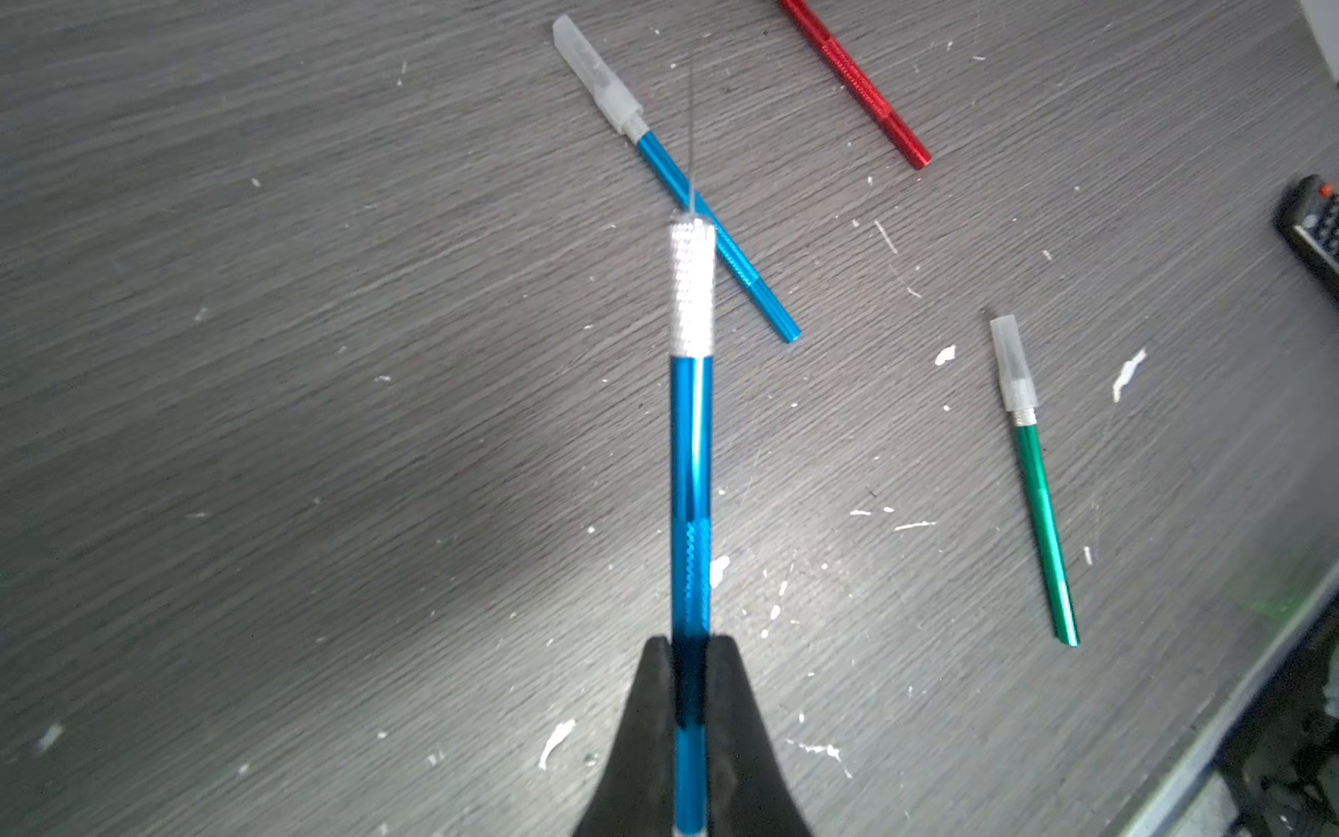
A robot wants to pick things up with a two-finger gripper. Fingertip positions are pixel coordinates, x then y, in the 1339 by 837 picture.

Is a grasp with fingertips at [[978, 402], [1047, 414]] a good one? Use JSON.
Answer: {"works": true}

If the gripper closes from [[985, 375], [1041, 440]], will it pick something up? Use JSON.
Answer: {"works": false, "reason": "slips"}

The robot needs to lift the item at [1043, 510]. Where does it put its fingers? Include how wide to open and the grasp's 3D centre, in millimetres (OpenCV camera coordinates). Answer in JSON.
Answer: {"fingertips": [[992, 436], [1046, 421]], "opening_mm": 33, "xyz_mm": [154, 11, 214]}

